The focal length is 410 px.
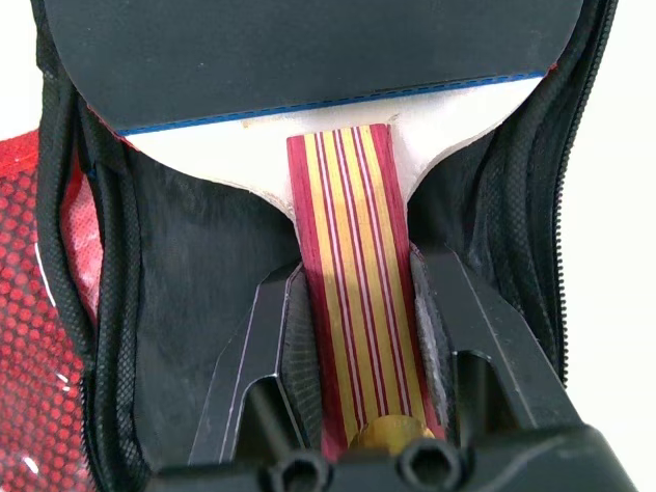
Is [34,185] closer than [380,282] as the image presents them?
No

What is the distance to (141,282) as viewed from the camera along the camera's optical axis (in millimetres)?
111

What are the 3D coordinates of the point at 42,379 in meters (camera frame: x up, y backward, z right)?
(-0.038, -0.114, -0.081)

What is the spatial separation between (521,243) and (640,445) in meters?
0.06

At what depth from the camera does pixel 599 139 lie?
10.7cm

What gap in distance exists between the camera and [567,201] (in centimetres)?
10.6

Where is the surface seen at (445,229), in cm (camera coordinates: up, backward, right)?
(0.4, -10.9, 3.1)

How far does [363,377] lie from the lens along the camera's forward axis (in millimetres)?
85

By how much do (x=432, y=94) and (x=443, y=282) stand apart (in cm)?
4.8

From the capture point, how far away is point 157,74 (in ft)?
0.32

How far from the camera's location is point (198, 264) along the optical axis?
0.11m

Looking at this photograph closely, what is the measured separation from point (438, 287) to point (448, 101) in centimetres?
4.8

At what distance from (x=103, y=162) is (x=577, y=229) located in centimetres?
12.8

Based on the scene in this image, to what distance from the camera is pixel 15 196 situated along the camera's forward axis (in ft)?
0.40

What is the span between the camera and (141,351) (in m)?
0.11

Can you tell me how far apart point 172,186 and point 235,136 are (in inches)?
1.07

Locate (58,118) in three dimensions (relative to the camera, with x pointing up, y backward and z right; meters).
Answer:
(0.035, -0.112, -0.075)

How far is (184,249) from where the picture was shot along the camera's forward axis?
0.367ft

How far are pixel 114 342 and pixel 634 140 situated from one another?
0.483 feet
